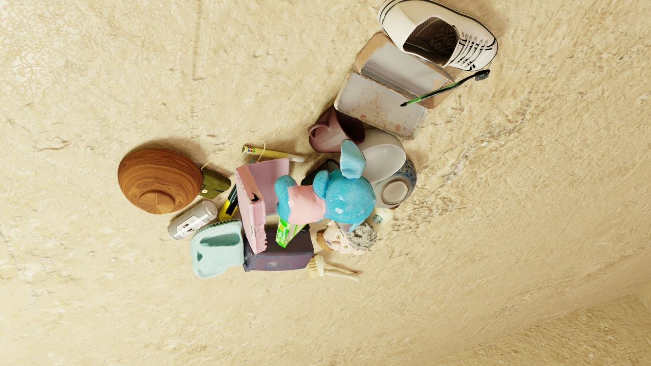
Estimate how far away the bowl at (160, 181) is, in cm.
83.1
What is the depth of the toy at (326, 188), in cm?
87.0
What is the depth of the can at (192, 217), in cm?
97.3
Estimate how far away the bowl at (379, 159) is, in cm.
95.2
